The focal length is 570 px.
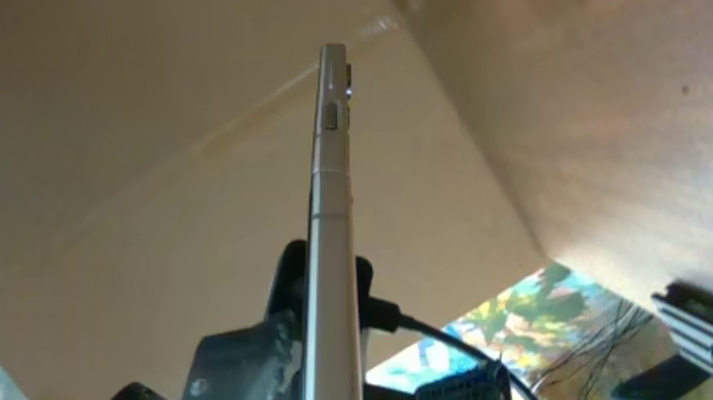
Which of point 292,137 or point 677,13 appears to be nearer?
point 677,13

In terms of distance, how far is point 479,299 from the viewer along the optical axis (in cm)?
82.1

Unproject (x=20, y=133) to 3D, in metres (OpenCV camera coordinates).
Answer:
(-0.463, -0.091, 0.771)

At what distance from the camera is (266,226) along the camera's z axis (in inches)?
31.42

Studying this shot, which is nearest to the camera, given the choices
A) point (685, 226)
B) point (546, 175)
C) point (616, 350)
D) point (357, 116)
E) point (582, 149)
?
point (685, 226)

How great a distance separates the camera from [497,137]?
68.0cm

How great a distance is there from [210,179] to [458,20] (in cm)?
40.2

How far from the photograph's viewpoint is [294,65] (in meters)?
0.771

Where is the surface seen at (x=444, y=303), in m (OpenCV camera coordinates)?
(0.128, 0.150, 0.821)

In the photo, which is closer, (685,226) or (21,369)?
(685,226)

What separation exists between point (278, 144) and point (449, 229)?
26.8cm

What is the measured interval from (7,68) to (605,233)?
765 millimetres

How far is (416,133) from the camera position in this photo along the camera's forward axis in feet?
2.595

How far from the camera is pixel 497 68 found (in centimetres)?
54.2

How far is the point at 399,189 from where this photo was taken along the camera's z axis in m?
0.799

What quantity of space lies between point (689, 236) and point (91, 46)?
72.3 centimetres

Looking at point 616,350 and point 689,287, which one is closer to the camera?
point 689,287

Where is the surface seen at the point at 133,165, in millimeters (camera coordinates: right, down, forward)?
(-309, -48, 780)

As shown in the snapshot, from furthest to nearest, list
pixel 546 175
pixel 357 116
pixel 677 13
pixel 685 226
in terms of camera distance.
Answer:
pixel 357 116
pixel 546 175
pixel 685 226
pixel 677 13

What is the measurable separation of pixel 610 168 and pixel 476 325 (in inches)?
77.92

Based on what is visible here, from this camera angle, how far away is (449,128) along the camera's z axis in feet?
2.595

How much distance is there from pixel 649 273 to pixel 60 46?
2.457 feet

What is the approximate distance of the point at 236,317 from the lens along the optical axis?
32.04 inches
